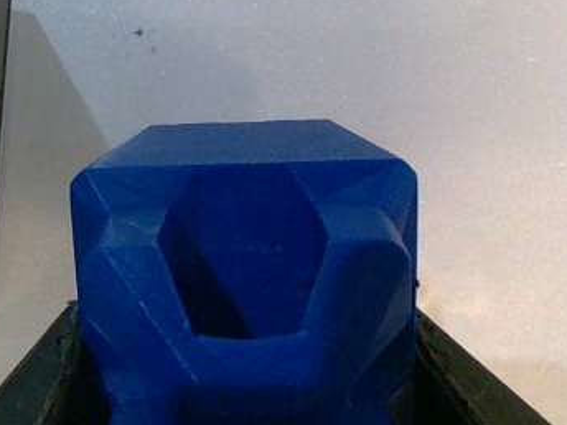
How far is the surface at column 211, row 277 located from the surface at column 460, row 386 (cm)? Reply in plain English. Answer: Straight-line distance, the surface at column 211, row 277 to the surface at column 460, row 386: 3.3 centimetres.
Tell me the distance from the viewpoint to the surface at column 302, row 298. [cm] Answer in a sentence. Answer: The range from the camera to the surface at column 302, row 298 is 8.6 centimetres.
How far is the surface at column 465, row 104 away from the surface at column 307, row 277 (cm)? Answer in a sentence. Answer: The segment joining the surface at column 465, row 104 and the surface at column 307, row 277 has a length of 10.9 centimetres.
Estimate depth: the surface at column 483, row 134. [cm] Answer in a sentence. Answer: The surface at column 483, row 134 has a depth from the camera of 18.0 centimetres.
